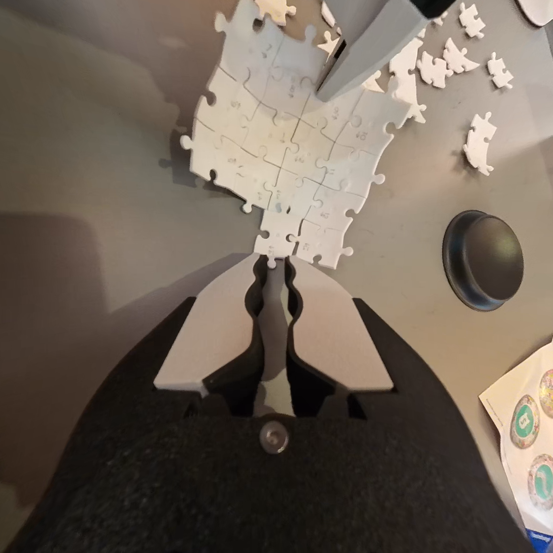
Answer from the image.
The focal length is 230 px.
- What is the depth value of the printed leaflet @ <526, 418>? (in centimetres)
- 20.6 centimetres
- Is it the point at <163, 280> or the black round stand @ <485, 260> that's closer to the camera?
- The point at <163, 280>
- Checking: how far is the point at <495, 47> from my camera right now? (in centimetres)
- 24.9 centimetres
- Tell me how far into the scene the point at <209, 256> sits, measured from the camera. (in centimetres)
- 13.7 centimetres
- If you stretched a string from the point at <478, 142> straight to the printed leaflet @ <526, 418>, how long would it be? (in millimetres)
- 256 millimetres
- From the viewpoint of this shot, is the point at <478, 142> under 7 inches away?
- No
